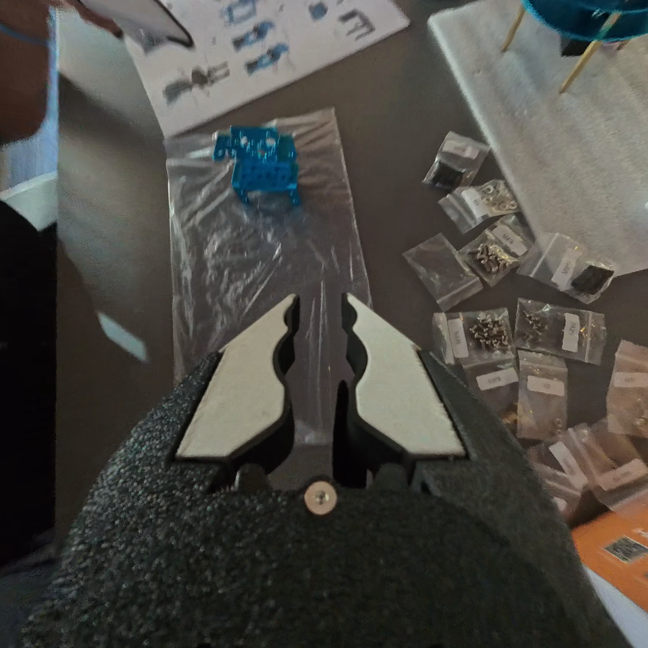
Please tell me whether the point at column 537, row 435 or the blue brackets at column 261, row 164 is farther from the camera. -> the blue brackets at column 261, row 164
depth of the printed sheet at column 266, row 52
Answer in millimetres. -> 300 millimetres
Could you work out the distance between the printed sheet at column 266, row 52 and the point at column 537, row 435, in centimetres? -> 44.8 centimetres
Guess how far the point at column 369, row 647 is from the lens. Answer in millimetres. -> 36 millimetres
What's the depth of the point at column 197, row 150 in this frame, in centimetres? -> 28.0 centimetres
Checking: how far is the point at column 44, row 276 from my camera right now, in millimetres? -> 261 millimetres
